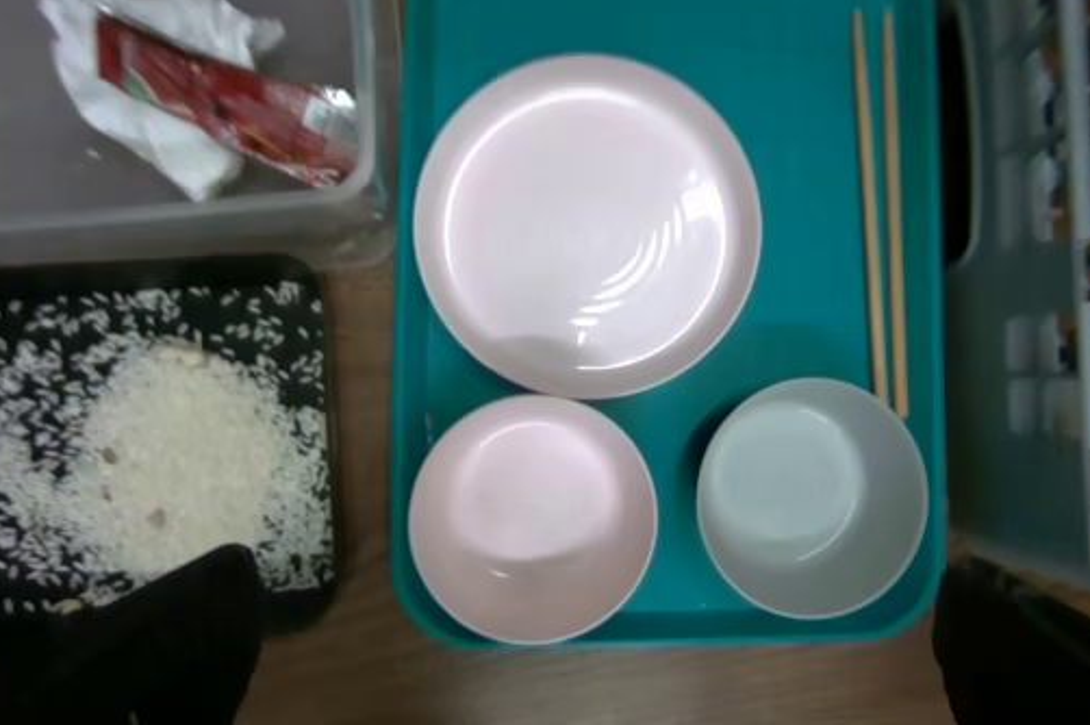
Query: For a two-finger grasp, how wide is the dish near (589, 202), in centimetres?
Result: Roughly 18.4 cm.
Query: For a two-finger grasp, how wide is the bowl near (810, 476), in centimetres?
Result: Roughly 11.7 cm.
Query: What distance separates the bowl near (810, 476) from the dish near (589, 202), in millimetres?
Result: 197 mm or so.
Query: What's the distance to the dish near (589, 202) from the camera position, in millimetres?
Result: The camera is 393 mm from the dish near (589, 202).
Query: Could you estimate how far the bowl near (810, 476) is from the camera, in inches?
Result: Roughly 15.6 in.
